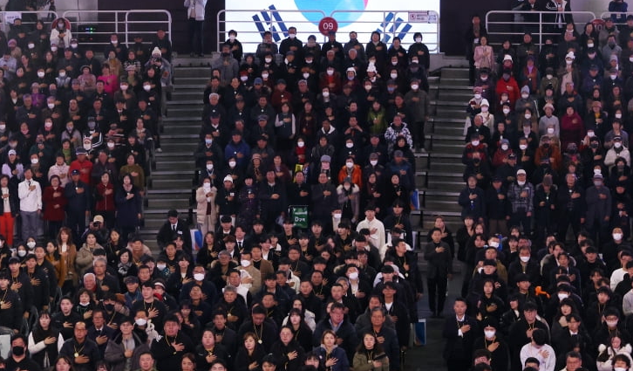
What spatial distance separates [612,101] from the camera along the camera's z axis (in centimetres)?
2828

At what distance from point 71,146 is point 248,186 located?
3.70 metres

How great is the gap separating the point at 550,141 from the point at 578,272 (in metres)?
5.60

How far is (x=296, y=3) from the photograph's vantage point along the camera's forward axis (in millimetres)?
33909

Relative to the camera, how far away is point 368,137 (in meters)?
27.6

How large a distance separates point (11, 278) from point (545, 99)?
10988 millimetres

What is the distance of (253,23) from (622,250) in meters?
12.7

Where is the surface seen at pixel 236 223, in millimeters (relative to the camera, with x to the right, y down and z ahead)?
(-1214, 584, 25461)

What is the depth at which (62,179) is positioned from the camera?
88.0 ft

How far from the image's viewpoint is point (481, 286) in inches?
825

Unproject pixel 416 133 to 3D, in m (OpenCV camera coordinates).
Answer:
(1.73, -0.91, 28.99)

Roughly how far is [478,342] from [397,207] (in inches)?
238

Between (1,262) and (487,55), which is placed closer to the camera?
(1,262)

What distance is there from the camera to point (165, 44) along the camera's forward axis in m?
31.4

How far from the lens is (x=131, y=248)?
23.2m

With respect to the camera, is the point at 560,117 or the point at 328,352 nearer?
the point at 328,352

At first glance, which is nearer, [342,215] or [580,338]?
[580,338]

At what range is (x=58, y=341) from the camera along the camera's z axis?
1927 cm

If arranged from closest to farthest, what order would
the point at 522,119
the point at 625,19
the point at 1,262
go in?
the point at 1,262 < the point at 522,119 < the point at 625,19

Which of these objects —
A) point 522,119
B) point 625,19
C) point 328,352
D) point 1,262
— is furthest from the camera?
point 625,19

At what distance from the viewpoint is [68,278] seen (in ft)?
77.2

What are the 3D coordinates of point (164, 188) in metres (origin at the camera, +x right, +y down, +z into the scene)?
(-2.68, 0.06, 29.52)

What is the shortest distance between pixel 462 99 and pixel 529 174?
16.0 feet
